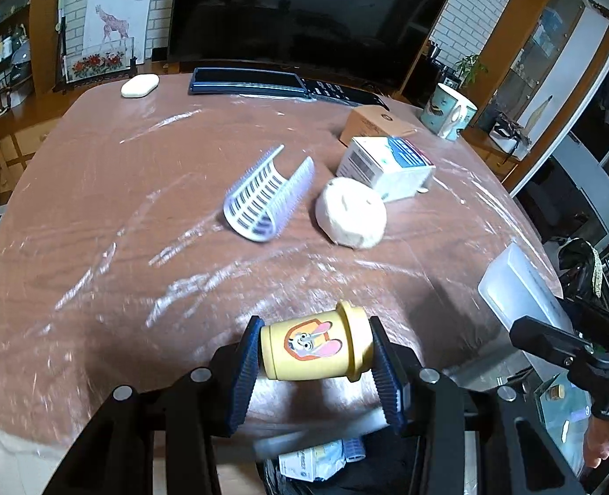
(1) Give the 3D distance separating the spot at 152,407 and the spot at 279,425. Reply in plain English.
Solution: The estimated distance from the spot at 279,425 to the spot at 152,407 is 79 mm.
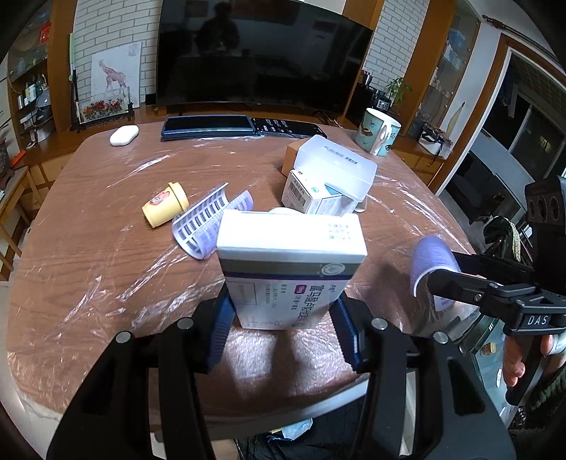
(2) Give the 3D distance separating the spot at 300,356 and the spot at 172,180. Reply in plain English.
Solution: The estimated distance from the spot at 172,180 to the spot at 300,356 is 231 mm.
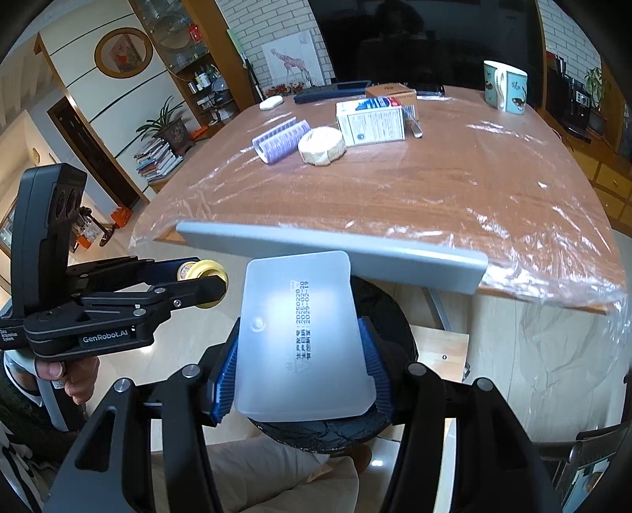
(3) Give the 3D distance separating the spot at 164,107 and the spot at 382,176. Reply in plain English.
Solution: The estimated distance from the spot at 382,176 to the spot at 164,107 is 1956 mm.
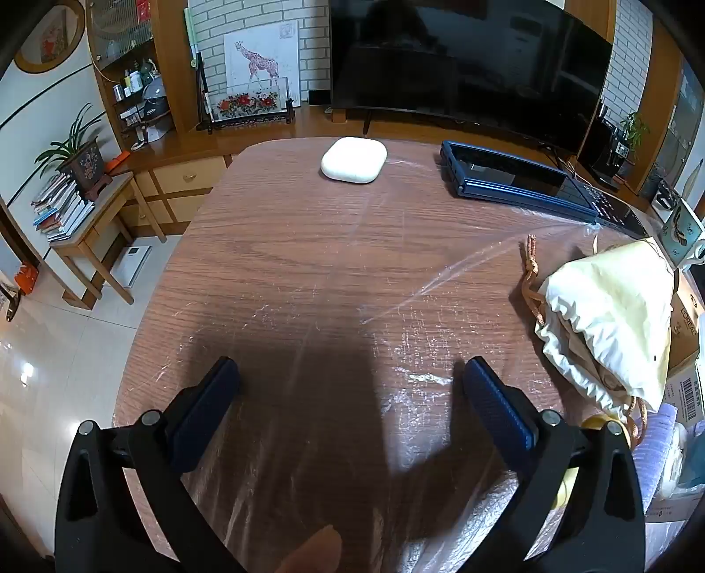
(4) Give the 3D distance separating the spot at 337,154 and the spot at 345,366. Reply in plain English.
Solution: The estimated distance from the spot at 345,366 to the spot at 337,154 is 150 mm.
